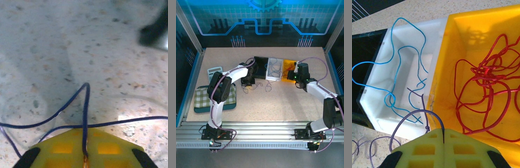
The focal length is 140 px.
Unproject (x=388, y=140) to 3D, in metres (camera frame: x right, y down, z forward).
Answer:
(-0.090, 0.108, 0.260)

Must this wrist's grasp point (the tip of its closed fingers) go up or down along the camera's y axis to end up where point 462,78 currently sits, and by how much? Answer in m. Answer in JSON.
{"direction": "up", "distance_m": 0.045}

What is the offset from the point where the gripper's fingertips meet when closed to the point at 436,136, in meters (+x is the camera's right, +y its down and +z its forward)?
(-0.005, -0.004, -0.012)

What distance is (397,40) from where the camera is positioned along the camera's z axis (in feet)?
0.825

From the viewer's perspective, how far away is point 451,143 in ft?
0.231

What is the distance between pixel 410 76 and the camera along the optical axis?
290 millimetres

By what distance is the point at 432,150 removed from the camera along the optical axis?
7.1 cm

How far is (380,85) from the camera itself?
236 millimetres

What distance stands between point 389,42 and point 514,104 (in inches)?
8.89

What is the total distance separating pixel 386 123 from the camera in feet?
0.729

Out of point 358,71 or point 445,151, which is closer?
point 445,151

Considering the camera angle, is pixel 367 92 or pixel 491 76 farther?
pixel 367 92

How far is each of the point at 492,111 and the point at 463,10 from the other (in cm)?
22.8

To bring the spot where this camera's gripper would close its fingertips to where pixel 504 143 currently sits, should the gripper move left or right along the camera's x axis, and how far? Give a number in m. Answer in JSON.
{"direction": "right", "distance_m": 0.069}

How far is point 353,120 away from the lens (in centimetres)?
27.4

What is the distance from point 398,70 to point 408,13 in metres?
0.210

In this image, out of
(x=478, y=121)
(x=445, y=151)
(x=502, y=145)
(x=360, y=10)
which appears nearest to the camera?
(x=445, y=151)

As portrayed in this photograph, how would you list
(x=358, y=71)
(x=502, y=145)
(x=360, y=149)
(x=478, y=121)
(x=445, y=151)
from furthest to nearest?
1. (x=358, y=71)
2. (x=360, y=149)
3. (x=478, y=121)
4. (x=502, y=145)
5. (x=445, y=151)

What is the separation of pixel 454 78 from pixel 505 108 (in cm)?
8.6

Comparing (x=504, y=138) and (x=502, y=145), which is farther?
(x=504, y=138)

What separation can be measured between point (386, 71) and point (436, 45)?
0.366ft

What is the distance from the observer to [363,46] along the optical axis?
1.044ft

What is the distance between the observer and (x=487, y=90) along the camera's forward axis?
20.5 cm

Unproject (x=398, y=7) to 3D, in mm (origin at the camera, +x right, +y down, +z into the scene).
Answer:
(-114, -233, 422)

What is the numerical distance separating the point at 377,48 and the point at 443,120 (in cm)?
17.4

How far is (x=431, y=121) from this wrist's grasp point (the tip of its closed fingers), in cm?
6.5

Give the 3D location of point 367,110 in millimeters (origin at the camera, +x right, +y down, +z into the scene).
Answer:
(-108, 42, 218)
